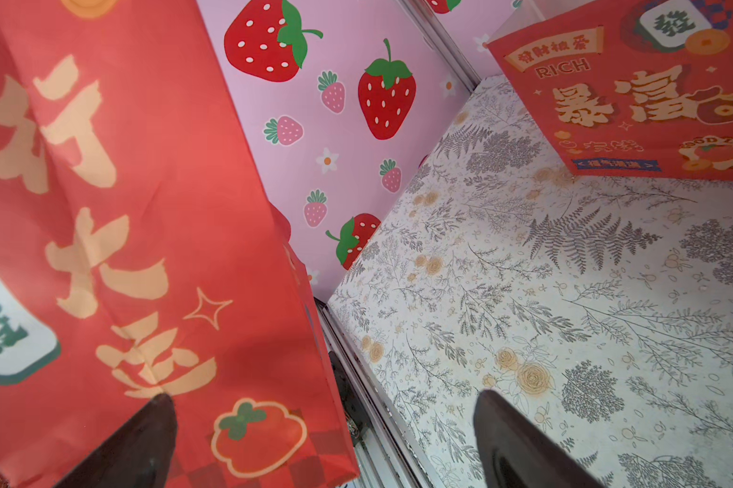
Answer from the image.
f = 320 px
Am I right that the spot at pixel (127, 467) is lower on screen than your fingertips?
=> Yes.
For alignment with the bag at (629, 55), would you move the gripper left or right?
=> Right.
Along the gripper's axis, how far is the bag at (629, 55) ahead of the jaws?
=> ~0.297 m.
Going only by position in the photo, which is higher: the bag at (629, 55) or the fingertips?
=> The bag at (629, 55).
